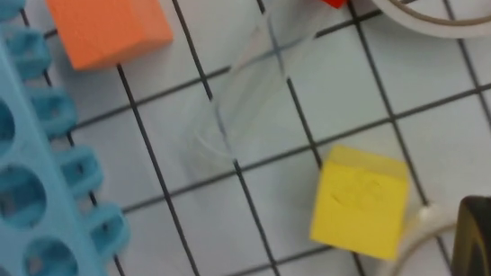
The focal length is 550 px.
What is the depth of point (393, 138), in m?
0.255
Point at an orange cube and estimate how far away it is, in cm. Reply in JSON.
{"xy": [109, 16], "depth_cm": 24.4}
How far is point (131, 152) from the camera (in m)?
0.286
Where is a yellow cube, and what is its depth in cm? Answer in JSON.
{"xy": [364, 187], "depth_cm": 22.5}
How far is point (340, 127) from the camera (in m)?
0.261
